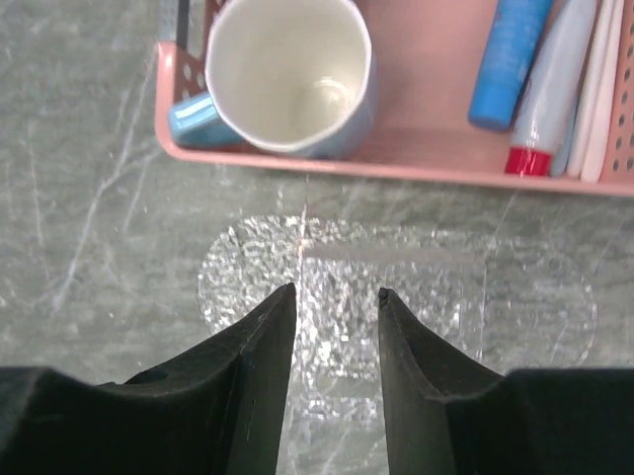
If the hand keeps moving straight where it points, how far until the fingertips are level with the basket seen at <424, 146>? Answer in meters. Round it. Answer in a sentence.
Only counting the approach direction, the basket seen at <424, 146> is forward of the fingertip plane by 0.18m.
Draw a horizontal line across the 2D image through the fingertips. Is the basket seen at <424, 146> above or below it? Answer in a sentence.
In the 2D image, the basket seen at <424, 146> is above the fingertips.
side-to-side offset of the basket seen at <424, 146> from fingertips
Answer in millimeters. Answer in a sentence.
Laterally, the basket seen at <424, 146> lies away from the gripper tips by 58mm right.
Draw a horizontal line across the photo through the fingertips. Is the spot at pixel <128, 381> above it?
No.
